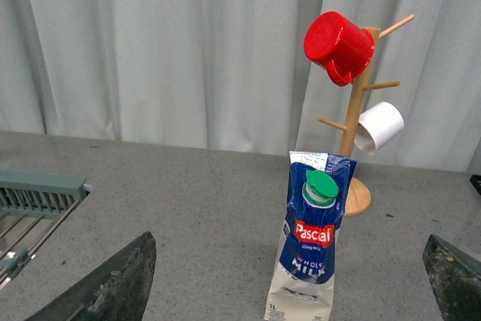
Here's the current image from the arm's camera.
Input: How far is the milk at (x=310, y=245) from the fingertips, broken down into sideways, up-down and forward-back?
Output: Go 4 cm right, 12 cm down and 14 cm forward.
